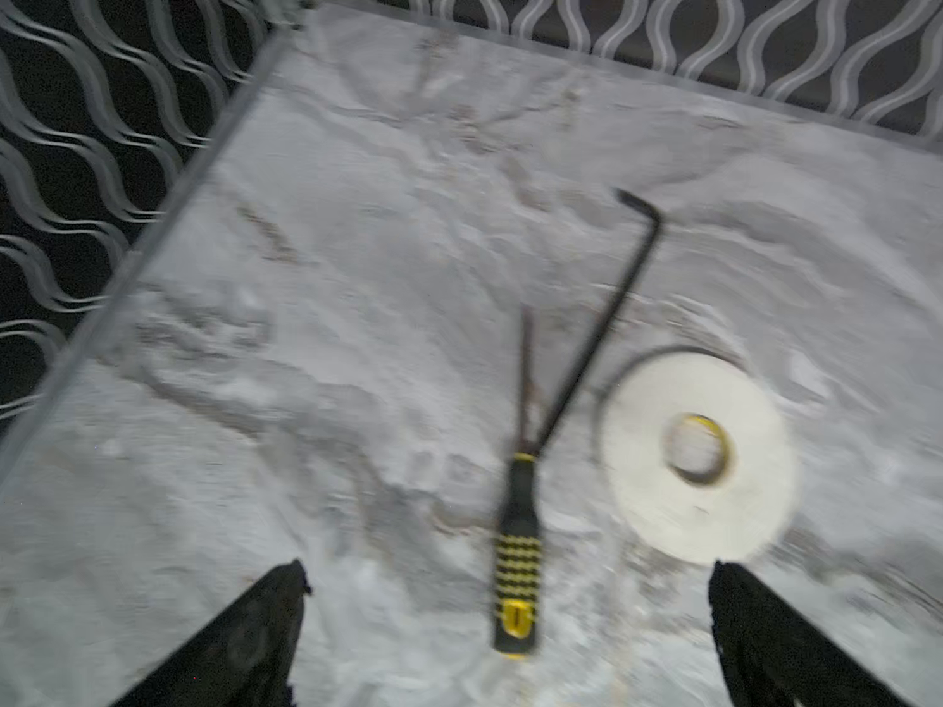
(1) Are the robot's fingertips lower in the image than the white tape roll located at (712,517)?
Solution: Yes.
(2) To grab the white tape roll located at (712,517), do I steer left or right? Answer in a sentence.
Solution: To center on the white tape roll located at (712,517), the arm must translate right.
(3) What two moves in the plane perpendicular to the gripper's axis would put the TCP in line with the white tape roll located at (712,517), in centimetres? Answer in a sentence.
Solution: To center the white tape roll located at (712,517) on the tool axis, the gripper moves 12.0 cm right and 10.2 cm down.
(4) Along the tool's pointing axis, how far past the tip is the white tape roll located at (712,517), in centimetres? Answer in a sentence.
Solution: In the pointing direction, the distance still to close between the jaws and the white tape roll located at (712,517) is 11.9 cm.
